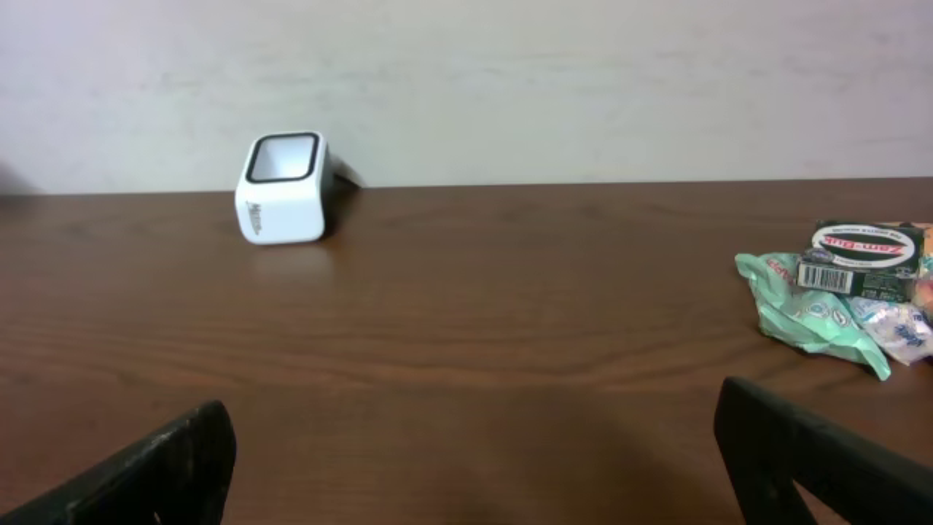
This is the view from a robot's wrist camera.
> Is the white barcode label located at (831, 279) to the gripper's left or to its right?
right
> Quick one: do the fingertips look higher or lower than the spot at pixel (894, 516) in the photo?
higher
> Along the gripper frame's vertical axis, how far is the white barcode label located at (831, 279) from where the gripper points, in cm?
down: 7.8cm
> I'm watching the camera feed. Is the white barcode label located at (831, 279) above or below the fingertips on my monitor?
above
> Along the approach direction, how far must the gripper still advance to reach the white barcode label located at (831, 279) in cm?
roughly 22.4cm
